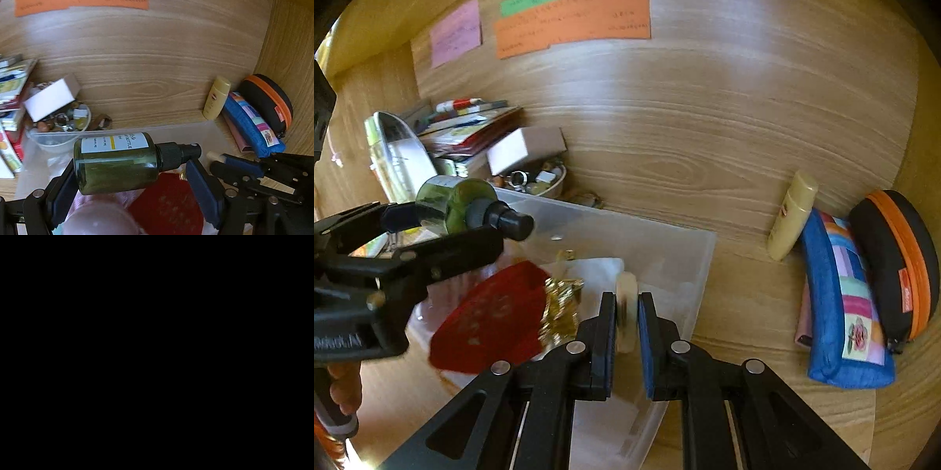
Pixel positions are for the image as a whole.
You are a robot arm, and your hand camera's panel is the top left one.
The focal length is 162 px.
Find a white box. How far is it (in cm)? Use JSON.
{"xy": [51, 98], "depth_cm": 19.2}
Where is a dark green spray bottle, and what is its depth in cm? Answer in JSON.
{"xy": [119, 162], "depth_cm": 9.2}
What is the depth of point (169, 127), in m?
0.208
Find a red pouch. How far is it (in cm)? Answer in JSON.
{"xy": [169, 216], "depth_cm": 11.1}
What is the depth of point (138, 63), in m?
0.269
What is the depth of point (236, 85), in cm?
35.4
